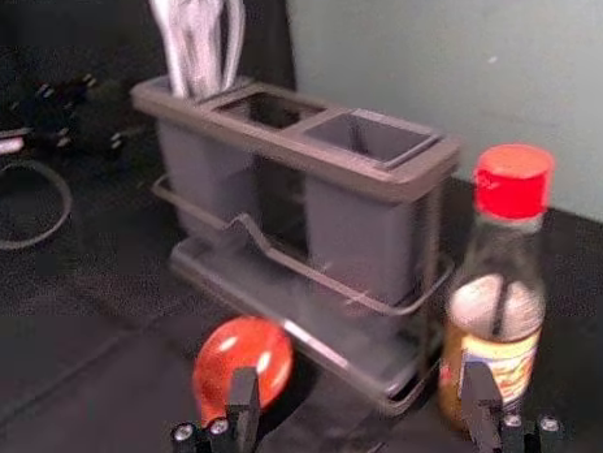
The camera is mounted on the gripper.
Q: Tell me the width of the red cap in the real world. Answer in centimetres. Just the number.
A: 3.2
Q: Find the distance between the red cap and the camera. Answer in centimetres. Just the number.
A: 21.5
